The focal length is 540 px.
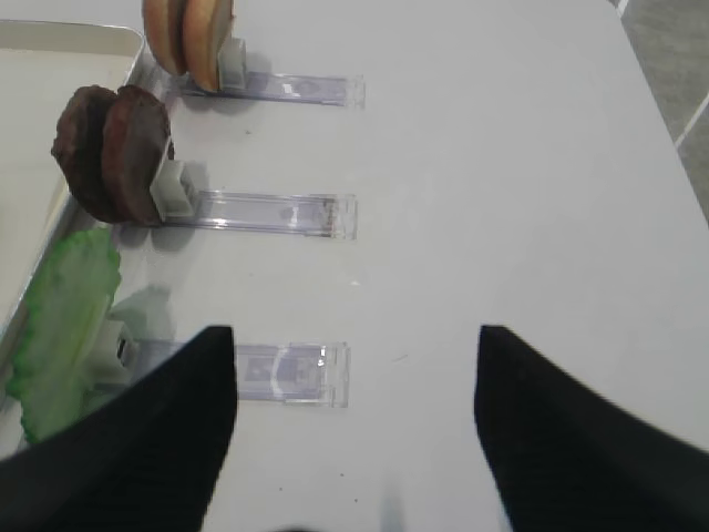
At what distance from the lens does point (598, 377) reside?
342mm

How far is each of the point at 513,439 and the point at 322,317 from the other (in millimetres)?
263

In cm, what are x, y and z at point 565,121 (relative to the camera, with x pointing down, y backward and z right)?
(-11.5, -49.0, 18.7)

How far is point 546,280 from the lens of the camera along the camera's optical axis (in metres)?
0.384

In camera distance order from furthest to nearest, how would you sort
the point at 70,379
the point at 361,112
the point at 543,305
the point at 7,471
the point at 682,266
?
the point at 361,112, the point at 682,266, the point at 543,305, the point at 70,379, the point at 7,471

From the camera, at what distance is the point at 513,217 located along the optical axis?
0.418 m

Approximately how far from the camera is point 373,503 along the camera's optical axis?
291 millimetres

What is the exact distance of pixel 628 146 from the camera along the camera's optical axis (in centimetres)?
47.4

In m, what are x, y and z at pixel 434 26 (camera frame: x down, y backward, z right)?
(-0.235, -0.573, 0.081)

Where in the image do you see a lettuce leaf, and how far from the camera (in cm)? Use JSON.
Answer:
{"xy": [68, 321], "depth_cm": 26.4}

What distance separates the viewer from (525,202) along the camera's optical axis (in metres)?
0.428

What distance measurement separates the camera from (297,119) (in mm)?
472

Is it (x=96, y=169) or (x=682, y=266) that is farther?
(x=682, y=266)

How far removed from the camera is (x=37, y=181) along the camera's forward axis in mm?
411

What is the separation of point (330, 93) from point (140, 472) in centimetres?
45.8

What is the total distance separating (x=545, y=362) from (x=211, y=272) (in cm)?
30.6

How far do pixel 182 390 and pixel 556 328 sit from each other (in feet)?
1.045

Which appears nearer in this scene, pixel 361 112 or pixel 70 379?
pixel 70 379
